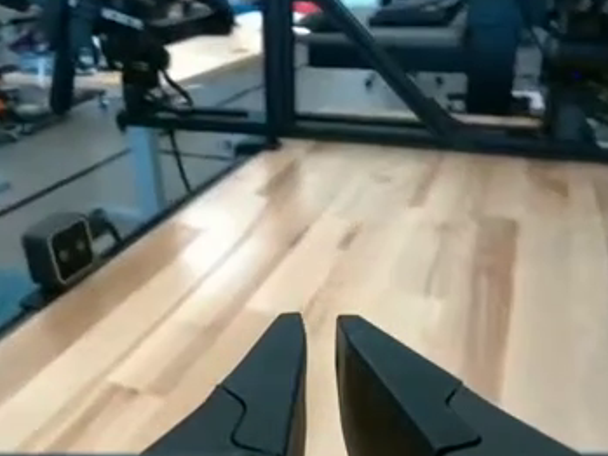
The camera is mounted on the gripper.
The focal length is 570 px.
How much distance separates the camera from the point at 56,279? 414 mm
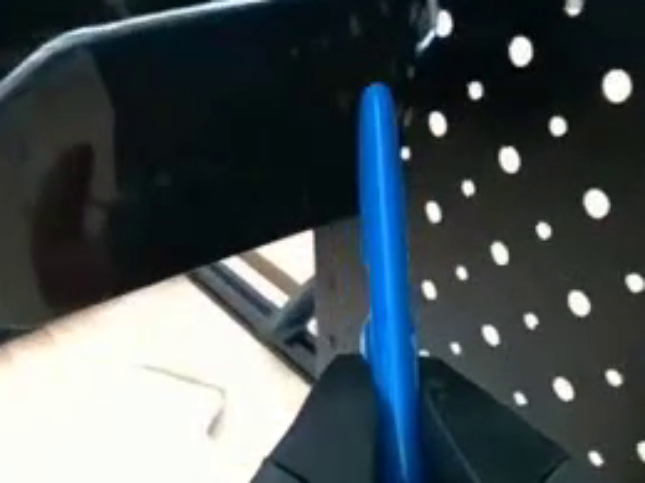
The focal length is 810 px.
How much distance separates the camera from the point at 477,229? 192 mm
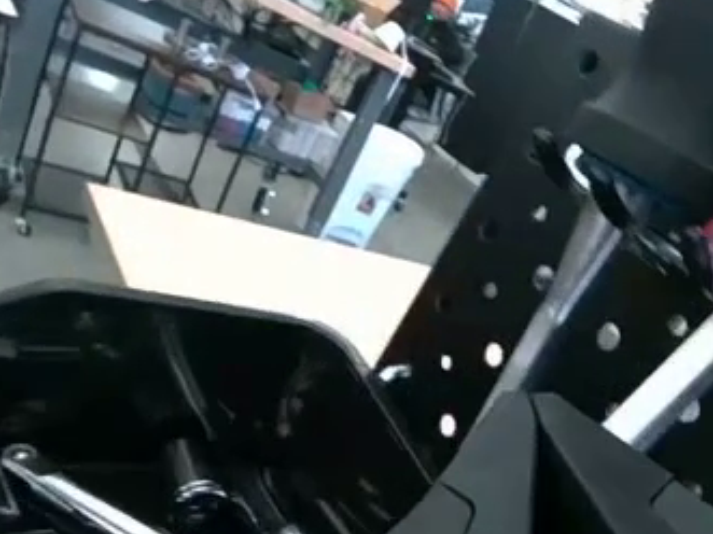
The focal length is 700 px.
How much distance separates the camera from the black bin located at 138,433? 202 mm
